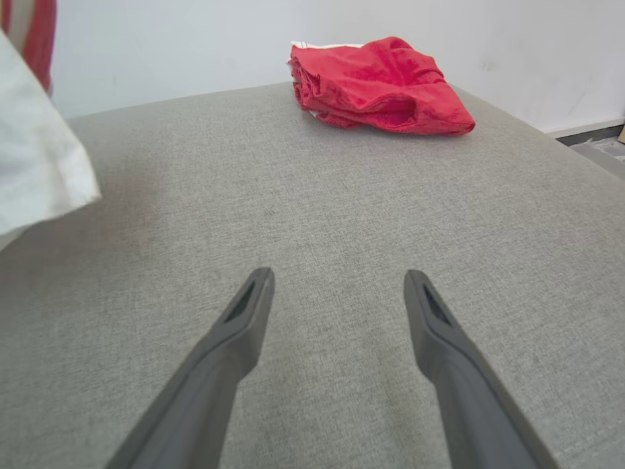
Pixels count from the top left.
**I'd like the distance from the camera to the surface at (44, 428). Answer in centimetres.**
14.1 centimetres.

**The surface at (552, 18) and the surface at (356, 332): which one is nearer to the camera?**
The surface at (356, 332).

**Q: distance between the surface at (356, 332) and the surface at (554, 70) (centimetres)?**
93.2 centimetres.

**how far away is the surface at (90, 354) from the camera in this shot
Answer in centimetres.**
16.0 centimetres.

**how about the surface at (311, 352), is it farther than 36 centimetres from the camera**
No.

